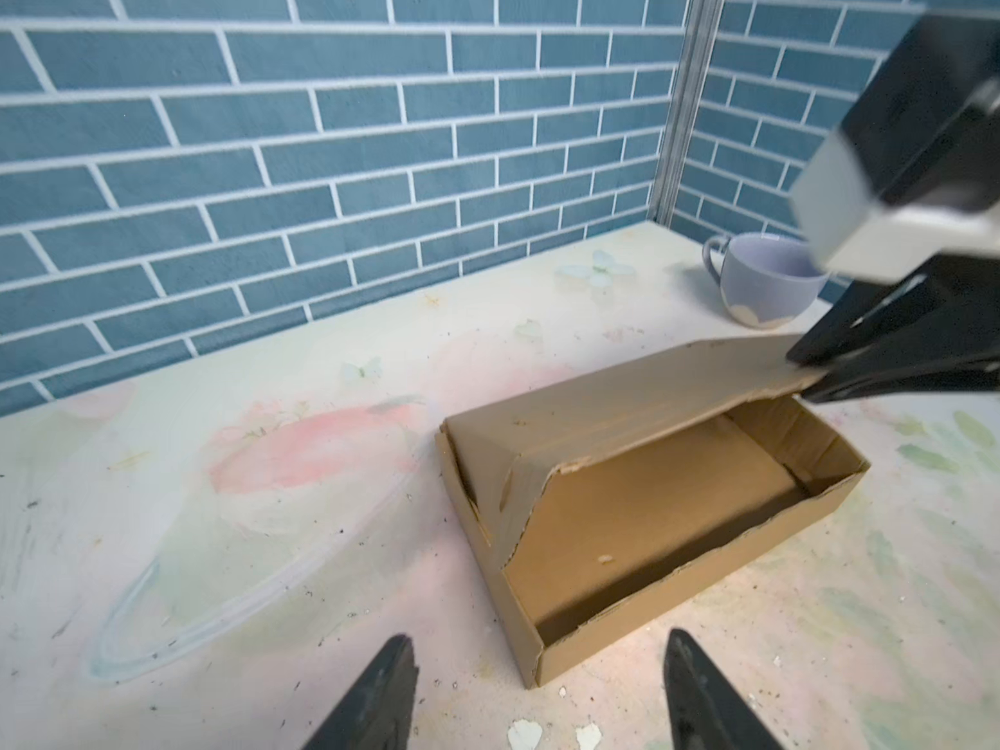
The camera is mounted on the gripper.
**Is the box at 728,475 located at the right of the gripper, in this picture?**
yes

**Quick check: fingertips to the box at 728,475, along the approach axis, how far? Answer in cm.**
That'd be 24.7 cm.

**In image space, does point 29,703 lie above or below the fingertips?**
Point 29,703 appears below the fingertips in the image.

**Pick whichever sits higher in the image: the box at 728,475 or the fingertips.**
The box at 728,475 is higher in the image.

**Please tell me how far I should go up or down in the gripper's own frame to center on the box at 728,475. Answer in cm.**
Shift 13.7 cm down.

